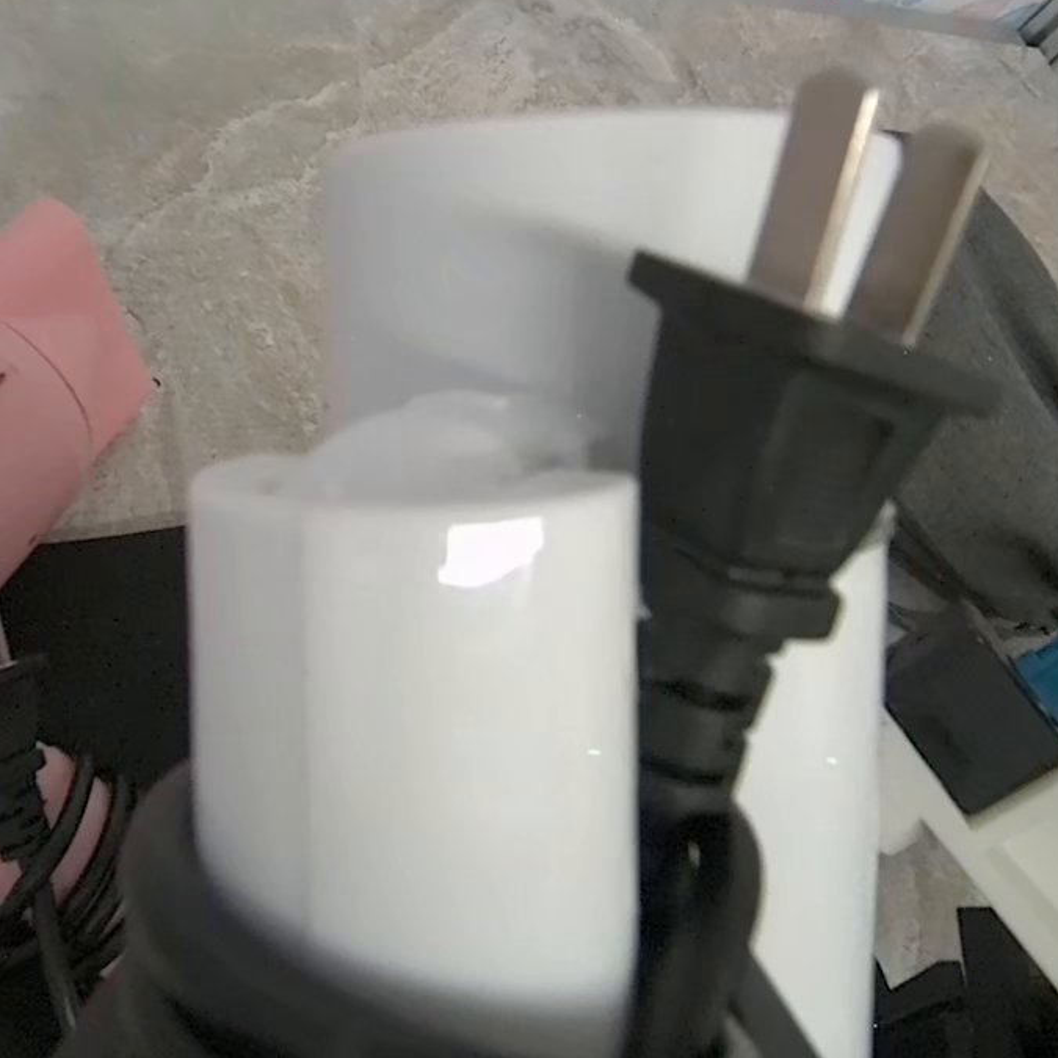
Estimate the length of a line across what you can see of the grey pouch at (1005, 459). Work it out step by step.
Actual span ≈ 17.9 cm
Edge pixels: (993, 199), (1014, 628)
Span in pixels = √((1014 − 993)² + (628 − 199)²) = 430 px
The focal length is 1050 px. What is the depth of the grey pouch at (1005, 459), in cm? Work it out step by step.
Depth = focal length × actual span ÷ span in pixels = 1050 × 17.9 ÷ 430 = 43.7 cm
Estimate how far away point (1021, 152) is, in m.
0.666
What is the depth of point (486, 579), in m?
0.062
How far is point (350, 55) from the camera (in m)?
0.458
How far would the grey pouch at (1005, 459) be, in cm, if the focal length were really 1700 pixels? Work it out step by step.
Depth = focal length × actual span ÷ span in pixels = 1700 × 17.9 ÷ 430 = 70.8 cm
